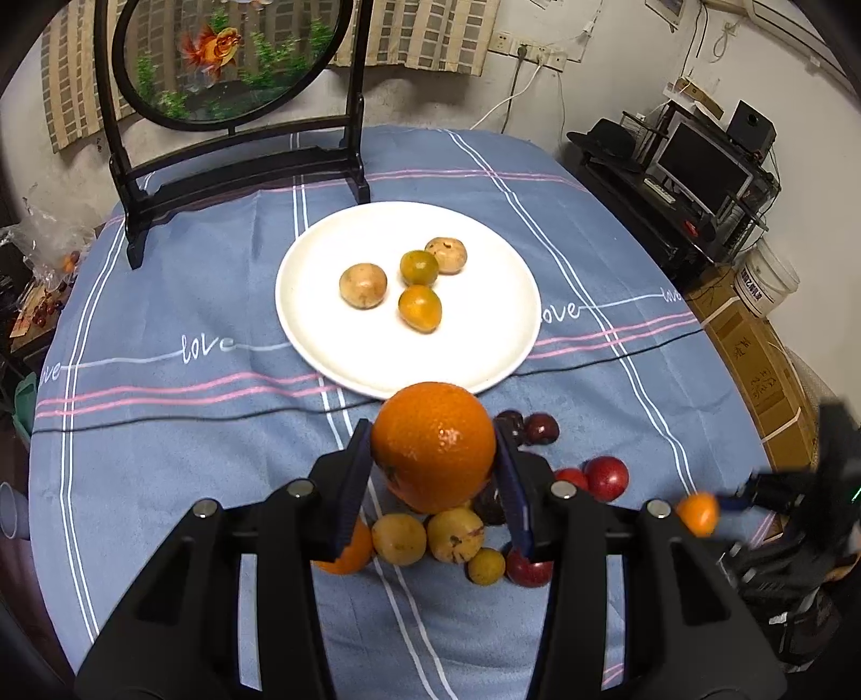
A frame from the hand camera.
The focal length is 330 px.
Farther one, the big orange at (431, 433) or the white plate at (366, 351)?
I'd go with the white plate.
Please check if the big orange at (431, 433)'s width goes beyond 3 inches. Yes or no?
No
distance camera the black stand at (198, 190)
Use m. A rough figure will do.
0.34 metres from the camera.
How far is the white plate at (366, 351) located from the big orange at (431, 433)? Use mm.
Approximately 198 millimetres.
